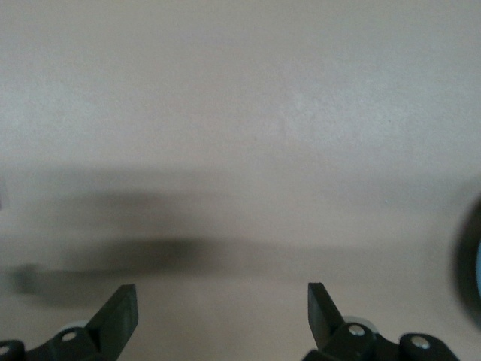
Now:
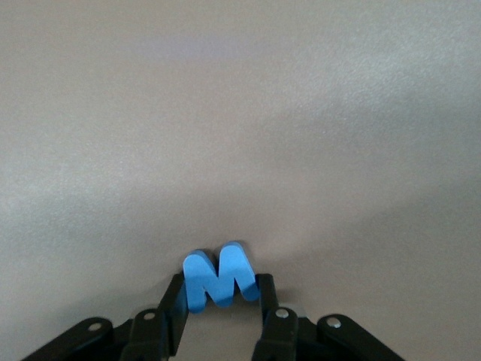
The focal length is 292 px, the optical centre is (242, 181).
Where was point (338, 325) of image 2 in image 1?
on the gripper
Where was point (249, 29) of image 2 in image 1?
[23, 64]
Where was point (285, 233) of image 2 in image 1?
[13, 178]
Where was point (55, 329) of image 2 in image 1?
out of view
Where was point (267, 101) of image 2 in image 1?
[22, 105]
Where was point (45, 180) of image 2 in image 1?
out of view
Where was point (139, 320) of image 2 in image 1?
on the gripper
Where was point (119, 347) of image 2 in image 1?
on the gripper
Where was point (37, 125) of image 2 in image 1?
out of view
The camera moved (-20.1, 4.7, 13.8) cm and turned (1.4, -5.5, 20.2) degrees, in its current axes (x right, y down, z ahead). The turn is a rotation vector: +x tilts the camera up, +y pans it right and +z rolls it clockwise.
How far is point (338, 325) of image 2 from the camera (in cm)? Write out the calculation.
Same point in image 1: it moves with the camera, so can't triangulate
Depth ≈ 10.4 cm
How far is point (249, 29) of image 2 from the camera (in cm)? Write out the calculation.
Same point in image 1: (23, 64)
Lens distortion: small
Without the rotation = (23, 64) rotated by (-1.4, 5.5, -20.2) degrees = (42, 151)
Disparity in x = 42 − 249 = -207 px
Pixels from centre = 42 − 242 = -200 px
Depth = (focal length × move right − pixels from centre × move ahead) / disparity = (292 × (-20.1) − (-200) × 13.8) / (-207) = (-5869.2 − (-2760)) / (-207) = -3109.2 / (-207) = 15.0 cm
